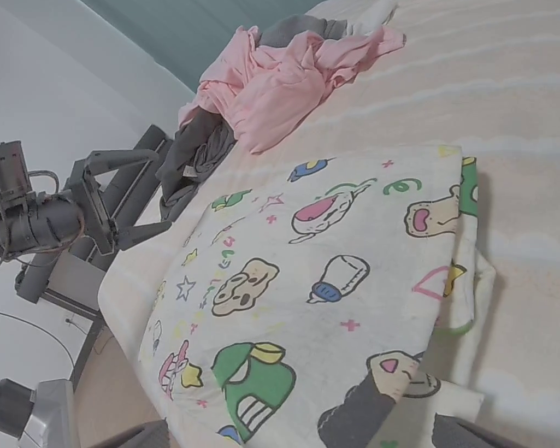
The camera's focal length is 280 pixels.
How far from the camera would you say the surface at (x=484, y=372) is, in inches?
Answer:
3.8 in
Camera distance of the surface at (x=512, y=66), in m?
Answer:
0.195 m
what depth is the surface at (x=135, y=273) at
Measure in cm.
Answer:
55.3 cm
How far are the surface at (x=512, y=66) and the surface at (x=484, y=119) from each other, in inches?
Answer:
3.1 in
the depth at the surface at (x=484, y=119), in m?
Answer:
0.185 m
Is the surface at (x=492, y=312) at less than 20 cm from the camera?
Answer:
yes
